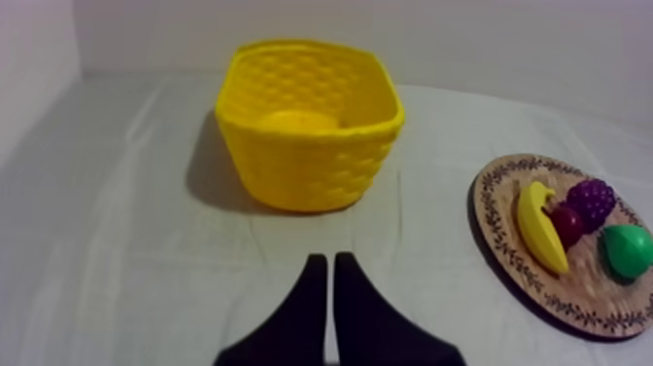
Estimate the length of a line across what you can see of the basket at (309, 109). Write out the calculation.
Actual size ≈ 17.2 cm
Edge pixels: (215, 110), (392, 142)
Size in pixels = sqrt((392 - 215)^2 + (142 - 110)^2) = 180 px
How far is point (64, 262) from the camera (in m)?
0.315
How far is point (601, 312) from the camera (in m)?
0.318
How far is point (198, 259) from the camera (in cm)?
34.7
